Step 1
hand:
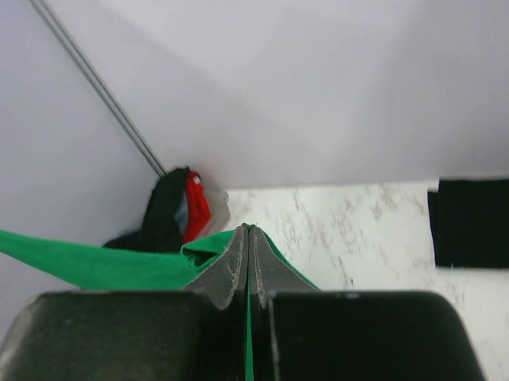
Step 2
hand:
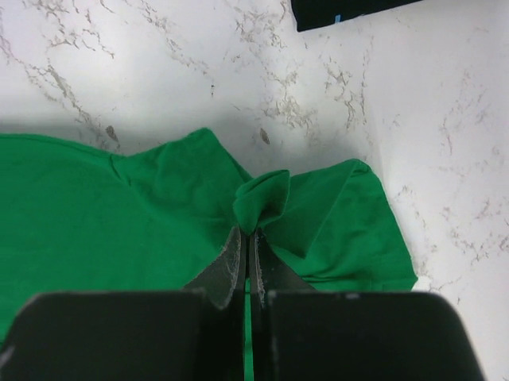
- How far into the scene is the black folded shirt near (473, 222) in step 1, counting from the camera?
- Roughly 65.0 cm
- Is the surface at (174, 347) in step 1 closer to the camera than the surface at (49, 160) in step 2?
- Yes
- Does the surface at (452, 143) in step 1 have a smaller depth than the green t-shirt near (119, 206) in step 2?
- No
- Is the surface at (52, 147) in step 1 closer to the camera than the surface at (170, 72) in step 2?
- No
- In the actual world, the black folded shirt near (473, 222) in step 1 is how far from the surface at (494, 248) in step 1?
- Roughly 6.9 cm
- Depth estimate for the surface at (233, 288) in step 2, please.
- Roughly 7.9 cm
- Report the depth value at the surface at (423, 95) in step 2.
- Roughly 23.8 cm
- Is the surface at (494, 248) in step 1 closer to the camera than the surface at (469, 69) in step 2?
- No
